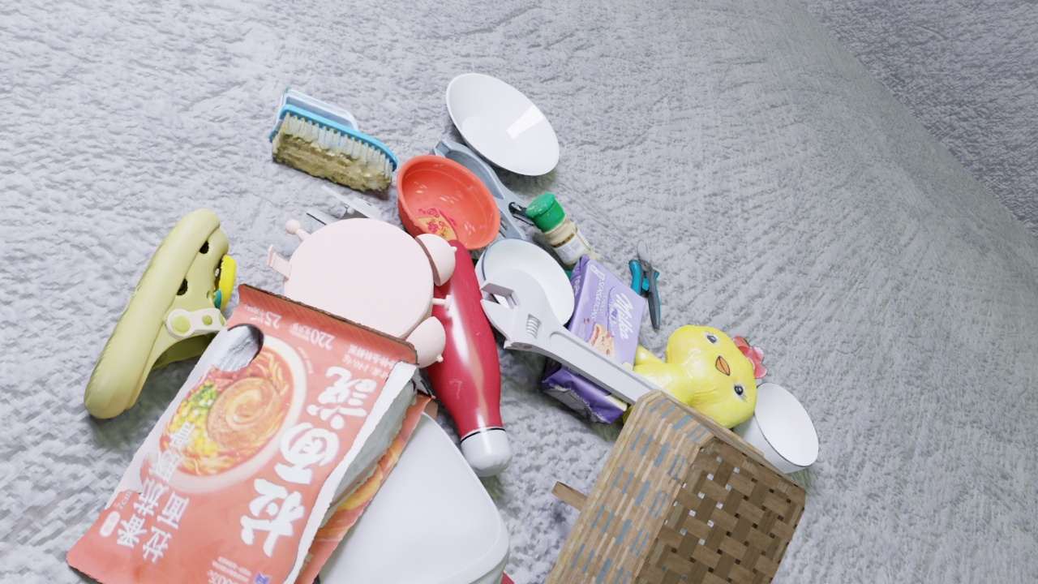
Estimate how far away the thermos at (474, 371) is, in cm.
72.2
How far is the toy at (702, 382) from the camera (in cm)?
88.8
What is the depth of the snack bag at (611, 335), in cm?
85.3
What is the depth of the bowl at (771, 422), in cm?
93.6
